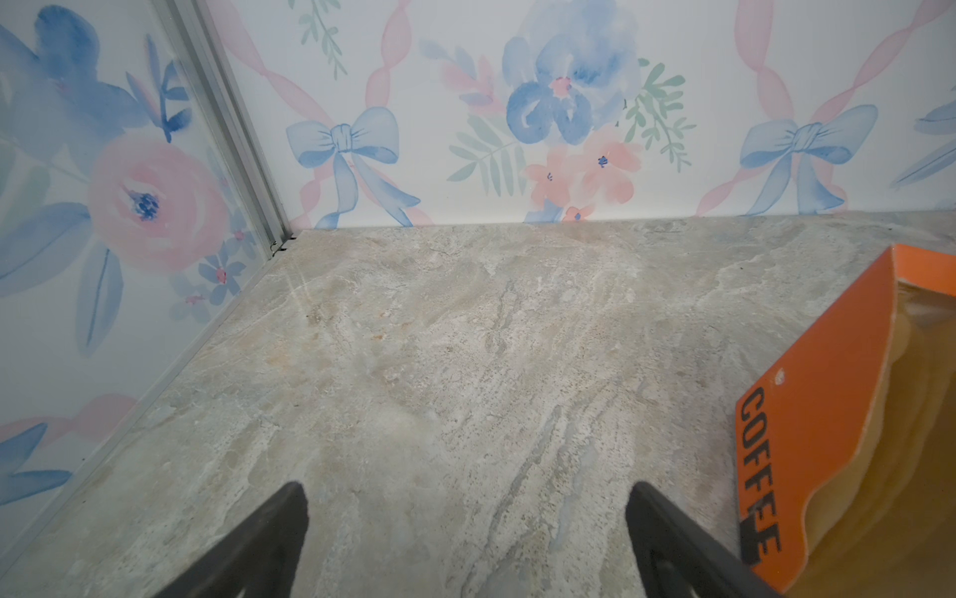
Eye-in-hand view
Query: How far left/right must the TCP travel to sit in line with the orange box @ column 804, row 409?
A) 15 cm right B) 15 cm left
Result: A
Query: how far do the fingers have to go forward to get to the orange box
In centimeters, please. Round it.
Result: 5 cm
